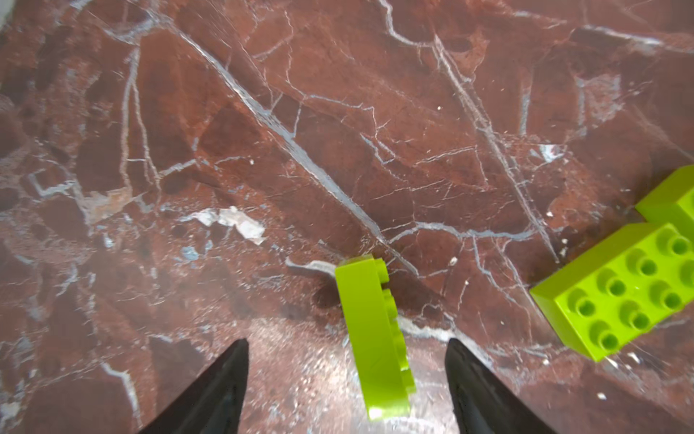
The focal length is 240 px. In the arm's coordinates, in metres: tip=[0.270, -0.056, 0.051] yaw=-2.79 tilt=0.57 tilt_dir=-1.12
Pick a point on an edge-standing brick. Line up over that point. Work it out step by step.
Edge-standing brick: pixel (371, 338)
Spot straight below the gripper: (345, 340)
Offset right in the picture ~ 0.011 m
Offset up in the picture ~ 0.002 m
Picture right, in the arm's axes = (cos(yaw), sin(yaw)) = (cos(-2.79), sin(-2.79)) = (-0.939, -0.344)
Picture up, in the arm's axes = (-sin(yaw), cos(yaw)) = (0.344, -0.939)
Move = offset right * picture right + offset up * picture up = 0.011 * (-0.939, -0.344) + 0.002 * (0.344, -0.939) = (-0.010, -0.006) m
Goal = tip + move = (0.270, -0.056) + (-0.010, -0.006) = (0.260, -0.062) m
Length of the move = sqrt((-0.010)**2 + (-0.006)**2) = 0.012 m
Lined up before the move (within 0.02 m)? 0.012 < 0.02, so yes
